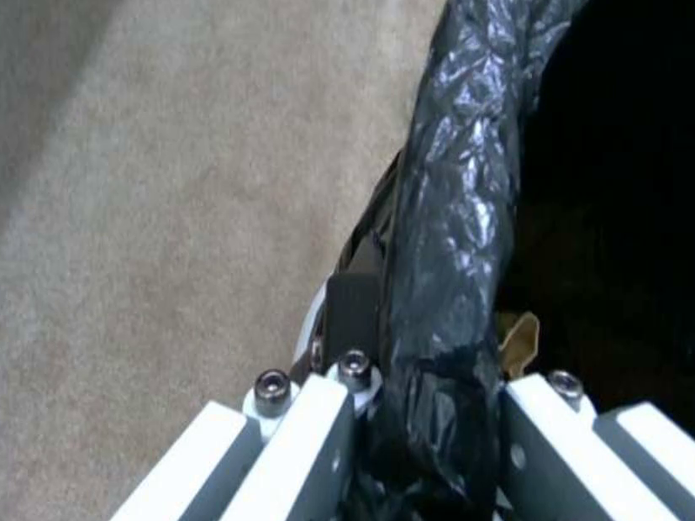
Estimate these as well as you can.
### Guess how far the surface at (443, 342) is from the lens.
approximately 77 millimeters

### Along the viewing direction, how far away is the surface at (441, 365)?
approximately 77 millimeters

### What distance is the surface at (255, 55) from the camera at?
approximately 556 millimeters

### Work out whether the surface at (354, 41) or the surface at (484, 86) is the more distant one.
the surface at (354, 41)

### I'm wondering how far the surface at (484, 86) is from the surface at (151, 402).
approximately 415 millimeters

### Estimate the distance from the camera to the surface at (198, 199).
approximately 479 millimeters

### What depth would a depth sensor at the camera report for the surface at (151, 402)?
approximately 407 millimeters

